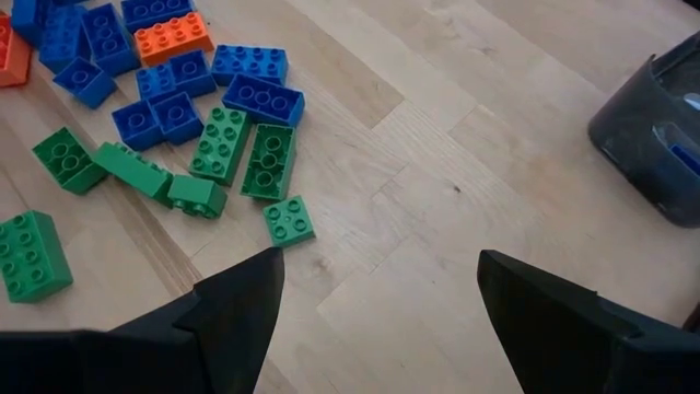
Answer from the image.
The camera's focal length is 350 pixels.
If this photo were turned upside down, which would then appear lower in it: the glossy square green brick at x=198, y=196 or the green block at x=37, y=275? the glossy square green brick
Treating the picture as a map oriented with north at the top, which is further south: the glossy square green brick at x=198, y=196 or the green block at x=37, y=275? the green block
Which direction, left or right, in the camera's frame, would you tell someone to slide the green block at x=37, y=275 so it sits level with the gripper side to side? right
Which way could the glossy square green brick at x=198, y=196 slide in the image and risk hitting the green block at x=37, y=275, left or right? left
